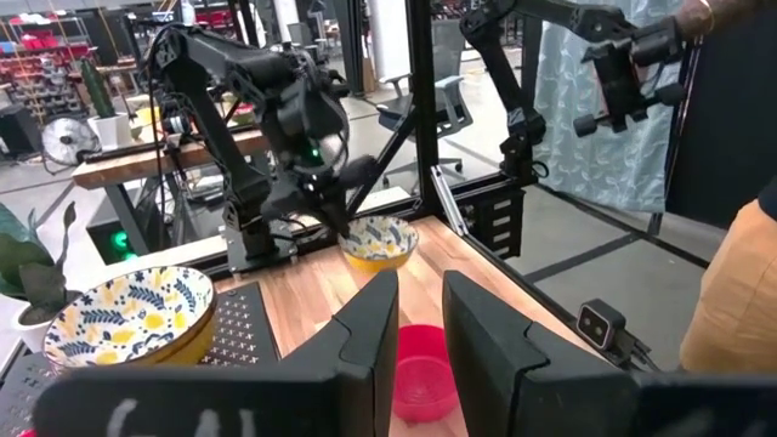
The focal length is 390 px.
Question: As seen in the frame, on which horizontal side of the fingertips is the patterned bowl at [139, 321]?
A) right
B) left
Answer: B

Question: in the frame, does the red mini bowl at [425, 386] sit left or right of the patterned bowl at [139, 321]?
A) right
B) left
Answer: A

Question: would the gripper's fingertips end up short of the patterned bowl at [139, 321] after going 9.8 centimetres forward?
A) Yes
B) No
Answer: A

